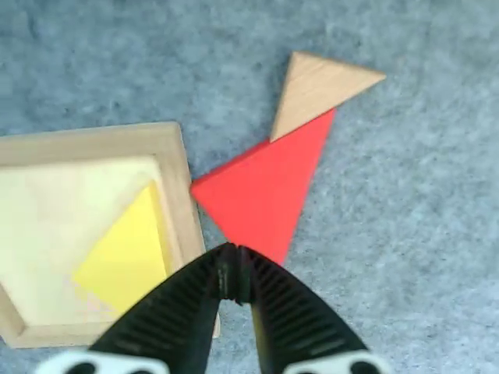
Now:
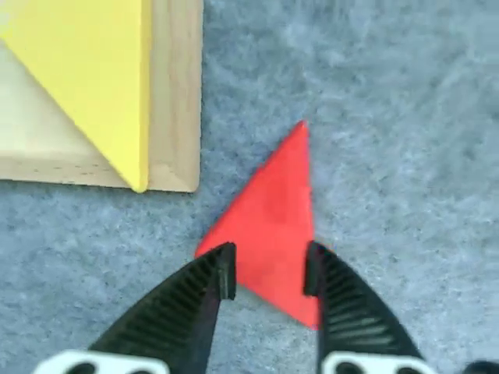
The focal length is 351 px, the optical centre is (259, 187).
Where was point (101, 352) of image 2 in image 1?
on the gripper
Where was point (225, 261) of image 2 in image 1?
on the gripper
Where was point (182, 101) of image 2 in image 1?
hidden
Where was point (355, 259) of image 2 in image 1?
hidden
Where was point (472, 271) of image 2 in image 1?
[422, 352]
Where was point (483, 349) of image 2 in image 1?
out of view
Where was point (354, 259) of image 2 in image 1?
hidden
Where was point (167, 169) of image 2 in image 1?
hidden
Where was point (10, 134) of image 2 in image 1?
[87, 311]
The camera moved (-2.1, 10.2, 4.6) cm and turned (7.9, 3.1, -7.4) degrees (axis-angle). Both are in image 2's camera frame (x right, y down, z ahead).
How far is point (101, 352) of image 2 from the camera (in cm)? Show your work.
Same point in image 1: it moves with the camera, so can't triangulate
Estimated depth ≈ 7.5 cm
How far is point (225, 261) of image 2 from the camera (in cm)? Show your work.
Same point in image 1: it moves with the camera, so can't triangulate
Estimated depth ≈ 11.1 cm
